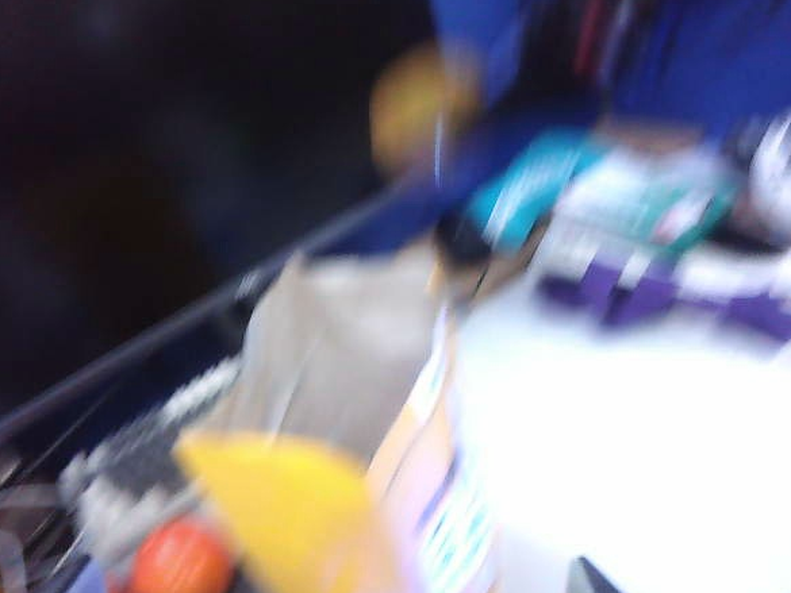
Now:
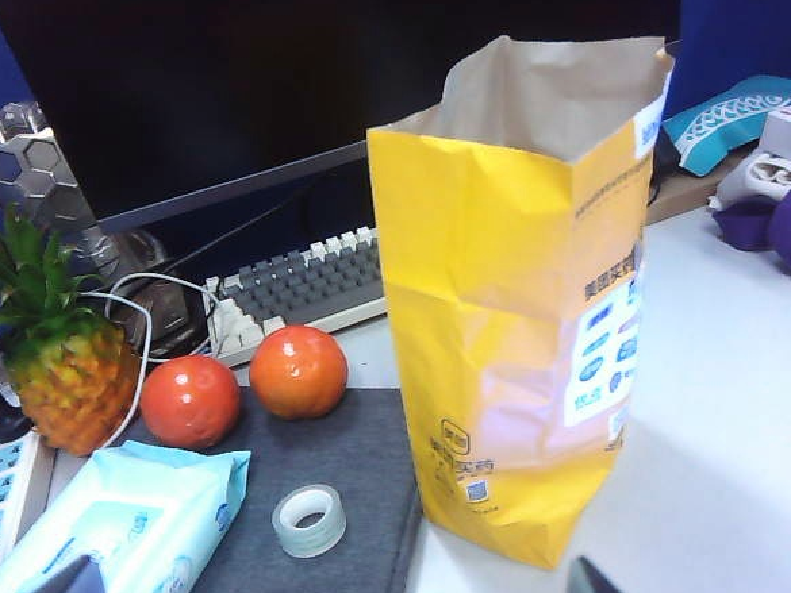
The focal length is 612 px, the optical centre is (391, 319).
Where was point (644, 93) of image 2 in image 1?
[427, 308]
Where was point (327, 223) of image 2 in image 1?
[182, 368]
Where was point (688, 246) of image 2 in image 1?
[520, 323]
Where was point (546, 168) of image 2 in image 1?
[345, 473]
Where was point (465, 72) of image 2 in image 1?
[264, 317]
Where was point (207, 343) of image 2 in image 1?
[79, 543]
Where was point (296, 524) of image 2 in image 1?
out of view
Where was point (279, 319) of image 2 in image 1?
[147, 502]
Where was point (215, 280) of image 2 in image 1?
[76, 463]
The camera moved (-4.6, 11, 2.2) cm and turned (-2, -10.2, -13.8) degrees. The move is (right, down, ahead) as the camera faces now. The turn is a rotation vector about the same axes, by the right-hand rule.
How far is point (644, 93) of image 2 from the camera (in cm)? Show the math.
Match in image 1: (427, 308)
Lens distortion: small
Corrected for the turn = (427, 308) rotated by (2, 10.2, 13.8) degrees = (542, 309)
Shift in y = 309 − 93 = 216 px
Pixels from centre = 309 − 319 = -10 px
Depth = (focal length × move down − pixels from centre × move ahead) / shift = (612 × 11 − (-10) × 2.2) / 216 = (6732 − (-22)) / 216 = 6754 / 216 = 31.3 cm
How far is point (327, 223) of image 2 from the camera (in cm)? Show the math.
Match in image 1: (182, 368)
Lens distortion: small
Corrected for the turn = (182, 368) rotated by (2, 10.2, 13.8) degrees = (294, 309)
Shift in y = 309 − 223 = 86 px
Pixels from centre = 309 − 319 = -10 px
Depth = (focal length × move down − pixels from centre × move ahead) / shift = (612 × 11 − (-10) × 2.2) / 86 = (6732 − (-22)) / 86 = 6754 / 86 = 78.5 cm
